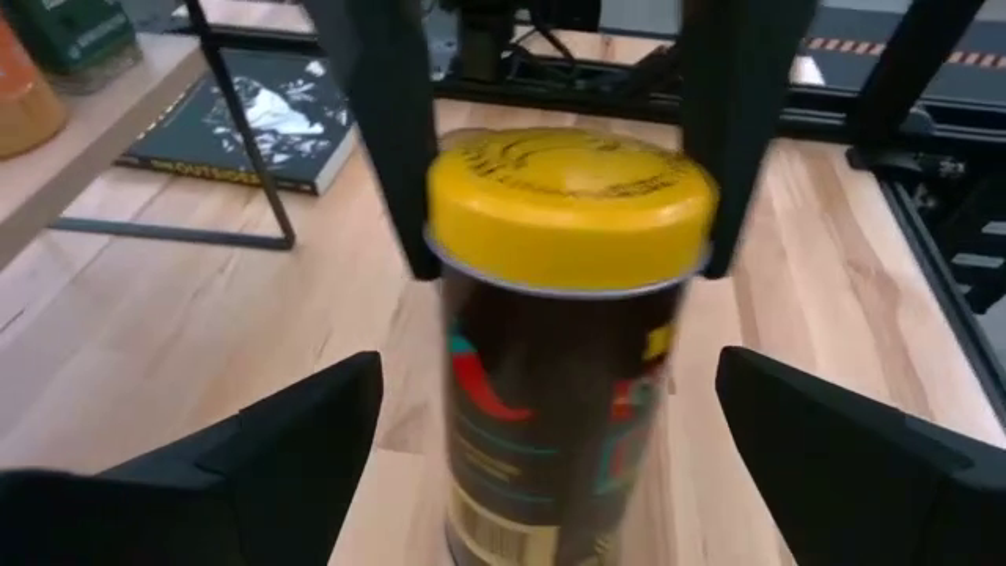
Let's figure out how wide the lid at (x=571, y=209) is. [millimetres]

Close to 43 mm.

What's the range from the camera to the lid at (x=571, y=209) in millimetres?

Somewhere near 70 mm.

